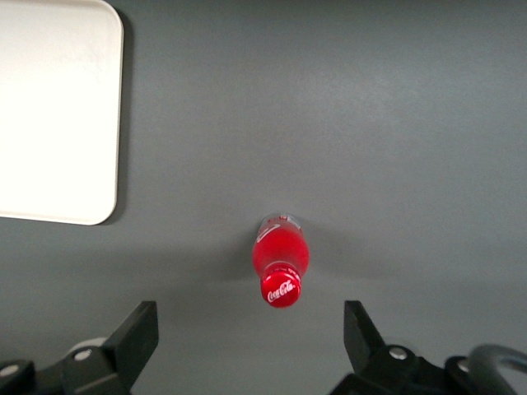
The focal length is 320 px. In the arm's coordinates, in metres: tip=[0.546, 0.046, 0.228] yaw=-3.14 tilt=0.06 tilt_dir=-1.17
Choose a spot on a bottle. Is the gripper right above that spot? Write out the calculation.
Bottle: pixel (290, 257)
Where the gripper would land: (258, 255)
Offset right in the picture ≈ 0.025 m
Offset up in the picture ≈ 0.003 m
Picture right, in the arm's axes = (cos(yaw), sin(yaw)) = (cos(-3.14), sin(-3.14)) = (-1.000, -0.002)
Picture up, in the arm's axes = (-sin(yaw), cos(yaw)) = (0.002, -1.000)
Move = offset right × picture right + offset up × picture up = 0.025 × (-1.000, -0.002) + 0.003 × (0.002, -1.000) = (-0.025, -0.003) m
Goal = tip + move = (0.546, 0.046) + (-0.025, -0.003) = (0.521, 0.043) m
Distance to move = √((-0.025)² + (-0.003)²) = 0.025 m
Lined up (within 0.02 m)? 0.025 ≥ 0.02, so no
